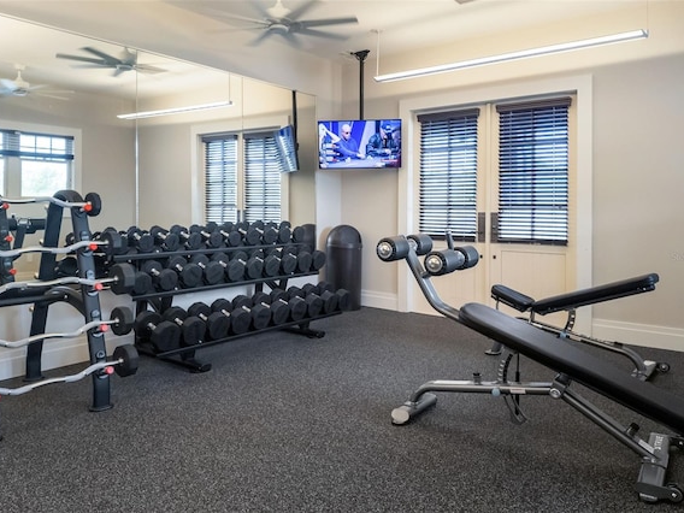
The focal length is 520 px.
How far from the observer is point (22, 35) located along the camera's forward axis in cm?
340

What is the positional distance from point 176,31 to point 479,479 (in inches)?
163

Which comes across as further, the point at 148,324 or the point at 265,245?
the point at 265,245

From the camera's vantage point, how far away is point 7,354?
11.1 ft

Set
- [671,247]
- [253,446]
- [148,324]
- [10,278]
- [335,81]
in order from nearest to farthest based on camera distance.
[253,446] < [10,278] < [148,324] < [671,247] < [335,81]

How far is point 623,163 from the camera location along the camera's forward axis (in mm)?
4506

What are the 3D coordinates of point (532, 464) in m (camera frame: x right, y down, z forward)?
(0.84, 0.92, 2.31)

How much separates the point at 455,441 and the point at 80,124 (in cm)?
334

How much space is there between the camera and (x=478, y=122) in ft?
17.6

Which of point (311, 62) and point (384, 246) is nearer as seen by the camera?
point (384, 246)

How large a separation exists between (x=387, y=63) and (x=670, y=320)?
3.81 metres

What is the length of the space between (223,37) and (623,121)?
3.64 metres

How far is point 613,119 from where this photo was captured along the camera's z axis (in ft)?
14.9

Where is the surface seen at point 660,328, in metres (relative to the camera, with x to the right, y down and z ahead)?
(2.66, 0.60, 4.39)

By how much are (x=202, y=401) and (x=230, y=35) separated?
11.4ft

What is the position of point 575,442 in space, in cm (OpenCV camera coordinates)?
(113, 90, 253)

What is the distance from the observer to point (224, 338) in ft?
12.4

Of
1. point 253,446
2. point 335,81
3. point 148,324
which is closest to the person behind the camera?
point 253,446

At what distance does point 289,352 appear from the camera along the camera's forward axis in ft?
13.6

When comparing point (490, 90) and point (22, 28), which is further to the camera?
point (490, 90)

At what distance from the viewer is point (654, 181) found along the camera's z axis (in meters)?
4.37

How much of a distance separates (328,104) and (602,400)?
4308 millimetres

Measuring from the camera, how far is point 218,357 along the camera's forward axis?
4011mm
